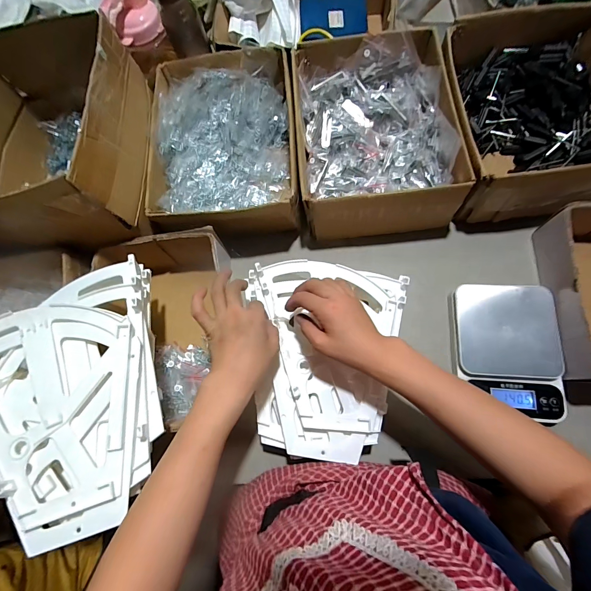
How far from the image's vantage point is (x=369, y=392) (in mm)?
445

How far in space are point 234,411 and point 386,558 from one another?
18.8 centimetres

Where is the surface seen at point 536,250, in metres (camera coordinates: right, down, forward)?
(0.406, -0.075, 0.541)

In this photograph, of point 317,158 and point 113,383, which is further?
point 317,158

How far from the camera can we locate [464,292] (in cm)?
50.2

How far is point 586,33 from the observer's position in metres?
0.568

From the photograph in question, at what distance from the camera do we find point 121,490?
13.50 inches

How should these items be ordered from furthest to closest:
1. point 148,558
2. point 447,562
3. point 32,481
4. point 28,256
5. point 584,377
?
point 28,256, point 584,377, point 32,481, point 148,558, point 447,562

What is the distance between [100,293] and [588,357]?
2.181 ft

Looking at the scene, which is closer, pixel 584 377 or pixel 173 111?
pixel 584 377

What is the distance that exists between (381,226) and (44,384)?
0.524 m

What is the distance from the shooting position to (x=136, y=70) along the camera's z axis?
1.775ft

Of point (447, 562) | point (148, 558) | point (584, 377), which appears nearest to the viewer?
point (447, 562)

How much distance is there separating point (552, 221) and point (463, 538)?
1.608 ft

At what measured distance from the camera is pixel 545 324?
49.2 centimetres

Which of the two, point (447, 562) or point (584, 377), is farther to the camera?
point (584, 377)

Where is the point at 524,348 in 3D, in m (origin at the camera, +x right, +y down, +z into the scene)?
(0.345, 0.080, 0.484)

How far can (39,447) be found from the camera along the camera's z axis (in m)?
0.354

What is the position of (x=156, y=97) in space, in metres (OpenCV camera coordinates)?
(-0.242, -0.345, 0.560)

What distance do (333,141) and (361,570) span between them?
24.13 inches

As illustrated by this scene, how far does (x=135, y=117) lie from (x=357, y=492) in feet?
2.001

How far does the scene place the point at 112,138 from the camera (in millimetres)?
450

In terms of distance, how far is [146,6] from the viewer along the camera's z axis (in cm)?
57.8
